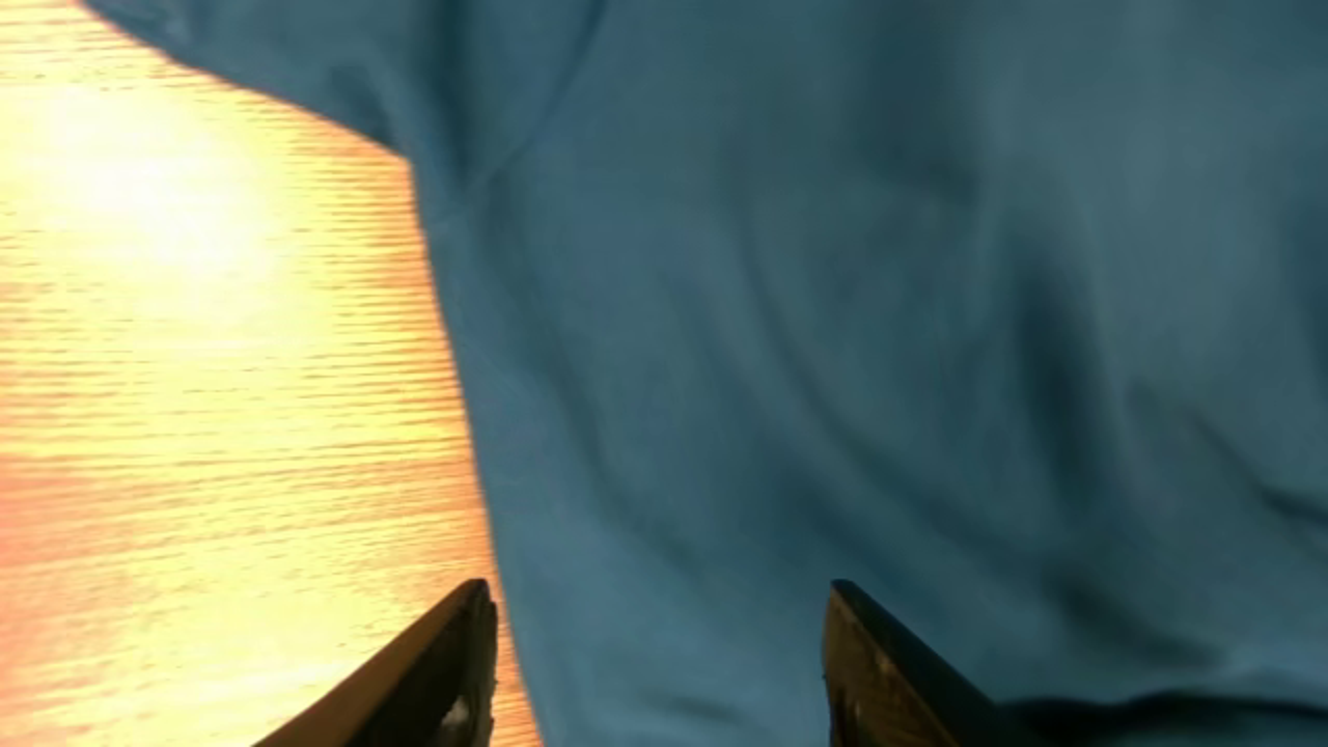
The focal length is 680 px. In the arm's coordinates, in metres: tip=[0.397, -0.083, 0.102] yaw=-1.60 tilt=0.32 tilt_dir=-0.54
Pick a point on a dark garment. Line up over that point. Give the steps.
Dark garment: at (878, 252)
Spot straight below the gripper: (603, 420)
Offset right in the picture ≈ 0.086 m
Offset up in the picture ≈ 0.051 m
Picture right, in the arm's axes = (cos(yaw), sin(yaw)) = (cos(-1.60), sin(-1.60)) = (-0.029, -1.000)
Picture up, in the arm's axes = (-sin(yaw), cos(yaw)) = (1.000, -0.029)
Move = offset right · picture right + offset up · picture up = 0.086 · (-0.029, -1.000) + 0.051 · (1.000, -0.029) = (0.049, -0.087) m
New position = tip + move = (0.397, -0.083) + (0.049, -0.087) = (0.446, -0.170) m
Length of the move = √(0.049² + (-0.087)²) = 0.100 m
Lined up before the move (within 0.02 m)? 0.100 ≥ 0.02, so no
